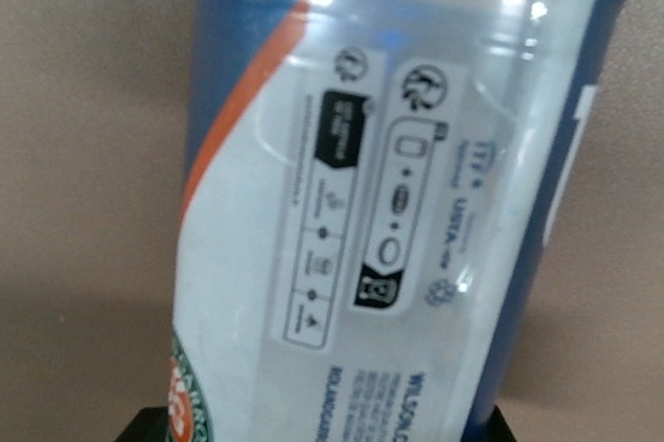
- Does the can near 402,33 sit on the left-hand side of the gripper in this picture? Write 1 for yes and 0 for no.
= 0
